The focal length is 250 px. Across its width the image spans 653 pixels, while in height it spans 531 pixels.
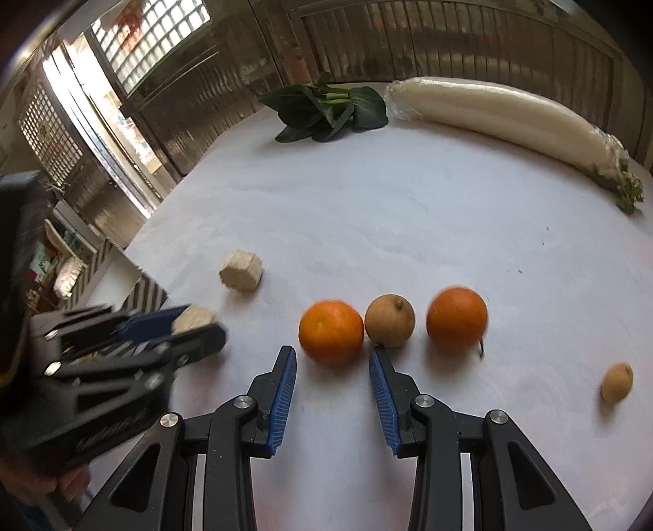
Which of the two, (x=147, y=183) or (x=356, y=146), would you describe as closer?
(x=356, y=146)

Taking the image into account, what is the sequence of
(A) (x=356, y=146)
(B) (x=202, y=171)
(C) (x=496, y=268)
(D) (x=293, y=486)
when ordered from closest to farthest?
(D) (x=293, y=486), (C) (x=496, y=268), (A) (x=356, y=146), (B) (x=202, y=171)

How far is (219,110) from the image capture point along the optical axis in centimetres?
54.9

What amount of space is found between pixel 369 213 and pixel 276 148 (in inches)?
7.89

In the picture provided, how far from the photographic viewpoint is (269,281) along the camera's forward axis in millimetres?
175

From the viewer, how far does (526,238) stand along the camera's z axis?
135 mm

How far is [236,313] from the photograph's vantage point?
0.168 meters

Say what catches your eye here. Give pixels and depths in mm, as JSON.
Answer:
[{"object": "orange", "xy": [331, 331], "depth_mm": 115}]

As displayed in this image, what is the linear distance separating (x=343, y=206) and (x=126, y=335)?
18.3 cm

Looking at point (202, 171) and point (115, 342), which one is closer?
point (115, 342)

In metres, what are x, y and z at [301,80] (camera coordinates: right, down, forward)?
(-0.060, -0.455, 0.403)

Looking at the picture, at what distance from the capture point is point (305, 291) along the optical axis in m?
0.162

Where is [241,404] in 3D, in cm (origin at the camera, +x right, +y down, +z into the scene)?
(-2.9, 3.8, 7.3)

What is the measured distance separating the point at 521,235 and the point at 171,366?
0.227 metres

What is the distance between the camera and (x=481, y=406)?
0.099m

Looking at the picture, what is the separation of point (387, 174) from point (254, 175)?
15.9 centimetres

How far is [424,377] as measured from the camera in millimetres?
116

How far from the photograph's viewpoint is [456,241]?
0.150 m
